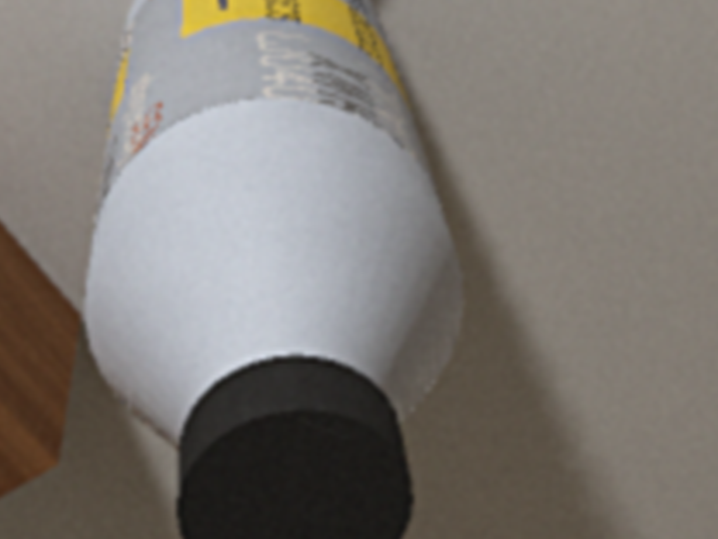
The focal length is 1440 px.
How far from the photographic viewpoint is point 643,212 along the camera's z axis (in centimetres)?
36.0

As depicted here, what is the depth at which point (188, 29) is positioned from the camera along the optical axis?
26.9 cm

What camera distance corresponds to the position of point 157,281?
21.0cm

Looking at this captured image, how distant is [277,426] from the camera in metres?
0.180

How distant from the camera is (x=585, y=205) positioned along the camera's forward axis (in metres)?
0.358

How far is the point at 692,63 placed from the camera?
1.123 feet

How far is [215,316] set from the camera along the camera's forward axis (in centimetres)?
20.1

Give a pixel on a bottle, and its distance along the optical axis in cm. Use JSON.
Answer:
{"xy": [270, 260], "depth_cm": 20.4}
